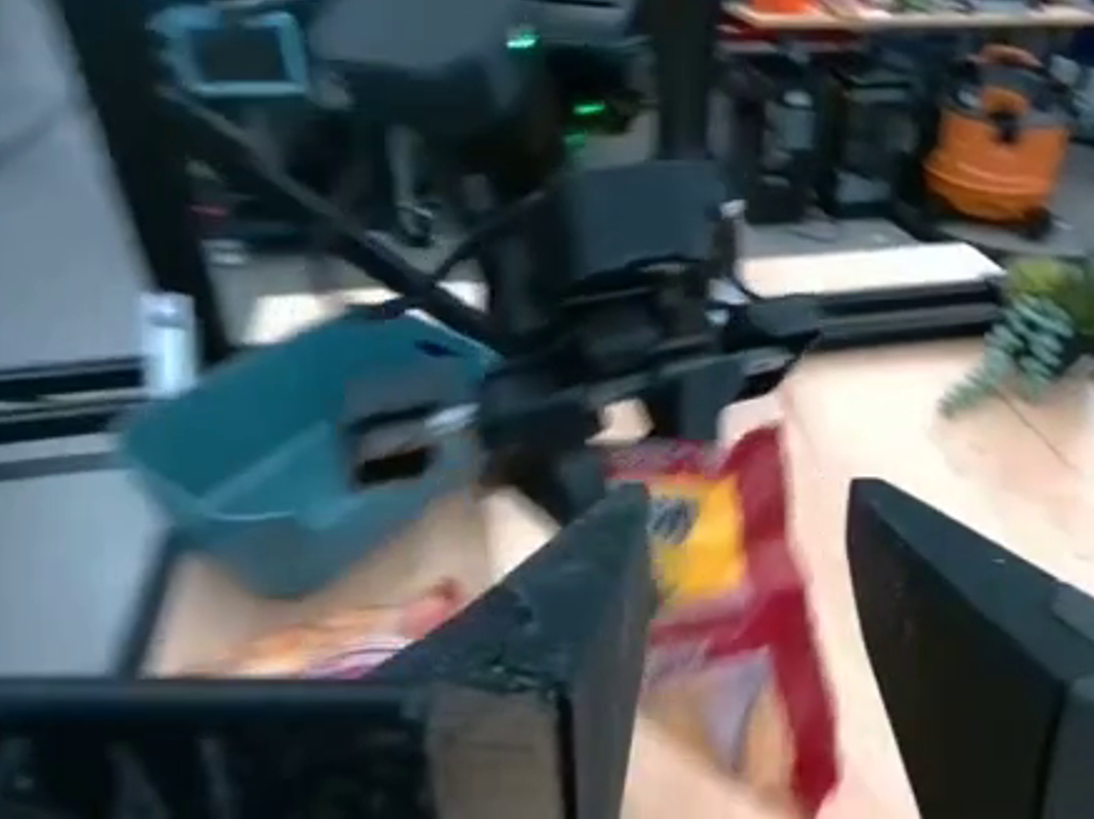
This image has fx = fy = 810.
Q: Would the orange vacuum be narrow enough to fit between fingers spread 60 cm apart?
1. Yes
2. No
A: 1
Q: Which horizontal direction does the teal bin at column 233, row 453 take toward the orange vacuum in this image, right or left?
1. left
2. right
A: 2
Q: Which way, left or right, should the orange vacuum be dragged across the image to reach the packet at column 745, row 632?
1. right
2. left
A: 2
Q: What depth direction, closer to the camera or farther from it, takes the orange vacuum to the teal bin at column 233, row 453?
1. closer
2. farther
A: 1
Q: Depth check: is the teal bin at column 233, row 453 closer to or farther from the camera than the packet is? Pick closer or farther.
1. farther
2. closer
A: 1
